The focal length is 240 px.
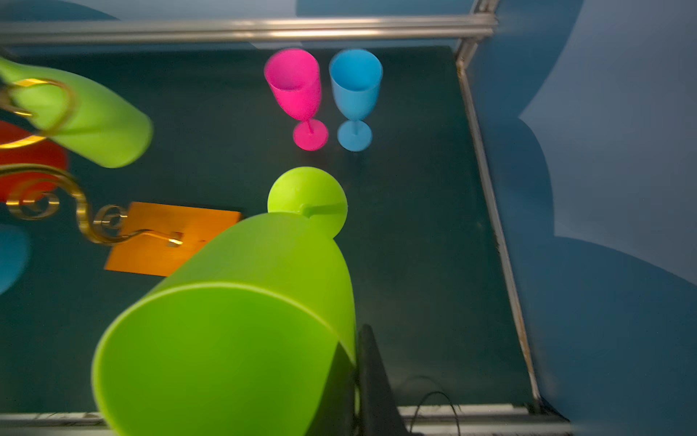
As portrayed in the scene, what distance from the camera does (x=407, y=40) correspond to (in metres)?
0.616

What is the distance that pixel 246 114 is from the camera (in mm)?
558

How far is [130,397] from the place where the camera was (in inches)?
3.01

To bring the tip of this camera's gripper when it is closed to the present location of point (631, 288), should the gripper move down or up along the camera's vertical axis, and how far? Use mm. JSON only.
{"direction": "down", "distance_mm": 50}

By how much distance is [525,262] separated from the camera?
1.507 feet

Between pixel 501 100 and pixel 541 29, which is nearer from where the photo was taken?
pixel 541 29

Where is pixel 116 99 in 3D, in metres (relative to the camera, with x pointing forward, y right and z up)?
(0.295, -0.286, 0.113)

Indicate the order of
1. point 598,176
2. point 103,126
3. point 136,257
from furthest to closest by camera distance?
1. point 136,257
2. point 598,176
3. point 103,126

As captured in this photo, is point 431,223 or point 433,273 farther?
point 431,223

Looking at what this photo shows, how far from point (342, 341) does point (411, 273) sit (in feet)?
1.297

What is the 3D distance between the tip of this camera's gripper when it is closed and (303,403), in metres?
0.031

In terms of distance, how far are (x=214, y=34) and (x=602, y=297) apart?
841 millimetres

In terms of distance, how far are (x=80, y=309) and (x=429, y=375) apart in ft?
1.990

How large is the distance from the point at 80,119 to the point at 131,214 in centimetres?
25.9

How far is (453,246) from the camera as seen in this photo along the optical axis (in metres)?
0.460

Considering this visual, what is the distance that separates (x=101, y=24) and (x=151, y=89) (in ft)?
0.491

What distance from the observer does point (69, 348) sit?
40.7 centimetres

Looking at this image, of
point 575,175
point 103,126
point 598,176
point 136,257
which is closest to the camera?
point 103,126

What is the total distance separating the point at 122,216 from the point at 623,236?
78.9cm

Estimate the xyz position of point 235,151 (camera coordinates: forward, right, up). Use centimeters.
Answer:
(52.7, -25.1, 9.8)

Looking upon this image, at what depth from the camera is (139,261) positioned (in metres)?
0.437

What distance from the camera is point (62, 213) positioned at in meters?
0.484

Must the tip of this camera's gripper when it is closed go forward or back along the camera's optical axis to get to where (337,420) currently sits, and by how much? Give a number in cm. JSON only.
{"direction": "back", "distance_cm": 3.5}

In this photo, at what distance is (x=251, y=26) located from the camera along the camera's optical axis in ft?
1.826

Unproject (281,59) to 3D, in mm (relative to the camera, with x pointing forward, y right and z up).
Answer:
(406, -117, 219)

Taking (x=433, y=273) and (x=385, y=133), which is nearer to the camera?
(x=433, y=273)

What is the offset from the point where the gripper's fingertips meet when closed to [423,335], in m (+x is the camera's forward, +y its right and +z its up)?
(0.318, 0.124, -0.165)
